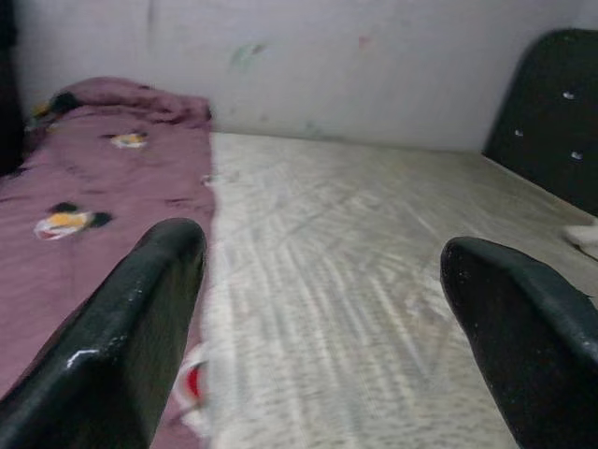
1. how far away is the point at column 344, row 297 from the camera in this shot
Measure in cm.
About 71.2 centimetres
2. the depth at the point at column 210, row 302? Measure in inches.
About 25.5 inches
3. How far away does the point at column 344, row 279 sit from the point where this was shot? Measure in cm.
About 76.1 centimetres
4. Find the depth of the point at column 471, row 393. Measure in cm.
About 56.9 centimetres
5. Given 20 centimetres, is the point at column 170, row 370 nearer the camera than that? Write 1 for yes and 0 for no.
1
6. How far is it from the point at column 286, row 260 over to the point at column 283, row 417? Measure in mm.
About 344 millimetres
